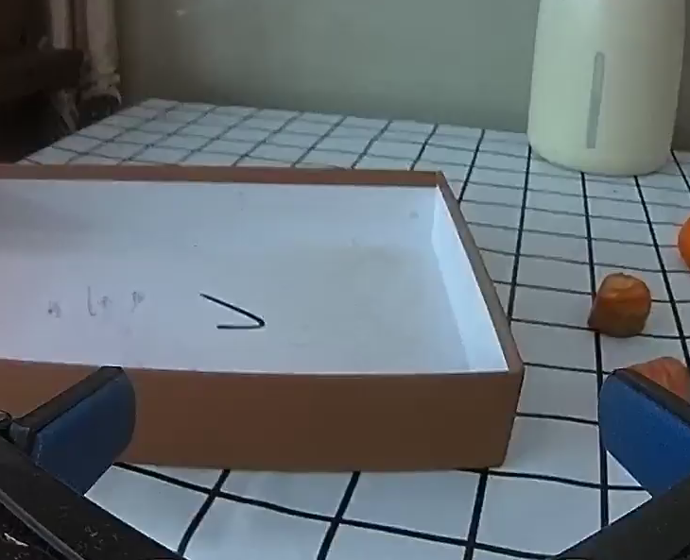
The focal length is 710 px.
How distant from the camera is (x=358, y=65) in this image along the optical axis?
72.1 centimetres

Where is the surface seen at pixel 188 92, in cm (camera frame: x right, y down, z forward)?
(-18.4, -21.6, 78.8)

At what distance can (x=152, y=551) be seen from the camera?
6.9cm

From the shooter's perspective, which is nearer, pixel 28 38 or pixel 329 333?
pixel 329 333

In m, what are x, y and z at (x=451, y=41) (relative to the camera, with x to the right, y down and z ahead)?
(0.108, -0.241, 0.682)

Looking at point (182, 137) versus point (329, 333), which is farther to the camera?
point (182, 137)

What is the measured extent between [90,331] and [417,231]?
20.0cm

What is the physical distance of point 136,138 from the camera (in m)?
0.639

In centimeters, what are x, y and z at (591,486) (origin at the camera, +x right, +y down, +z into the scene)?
(9.4, 8.2, 25.4)

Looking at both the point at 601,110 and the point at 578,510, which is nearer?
the point at 578,510

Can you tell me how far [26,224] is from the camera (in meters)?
0.428

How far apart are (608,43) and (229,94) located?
0.431 meters

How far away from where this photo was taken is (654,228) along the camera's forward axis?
46.9cm

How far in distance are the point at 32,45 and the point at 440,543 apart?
713 mm

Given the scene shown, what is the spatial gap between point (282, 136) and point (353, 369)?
36.8 centimetres

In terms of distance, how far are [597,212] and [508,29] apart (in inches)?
10.26

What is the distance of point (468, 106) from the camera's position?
27.77 inches

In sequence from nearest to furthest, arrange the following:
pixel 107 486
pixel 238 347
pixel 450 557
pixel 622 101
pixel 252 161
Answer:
pixel 450 557 → pixel 107 486 → pixel 238 347 → pixel 622 101 → pixel 252 161

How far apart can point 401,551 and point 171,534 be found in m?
0.079

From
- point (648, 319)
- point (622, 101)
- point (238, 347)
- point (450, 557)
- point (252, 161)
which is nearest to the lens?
point (450, 557)

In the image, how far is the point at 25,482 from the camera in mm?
76

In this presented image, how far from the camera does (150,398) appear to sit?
0.244 meters

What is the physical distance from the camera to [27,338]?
330 millimetres
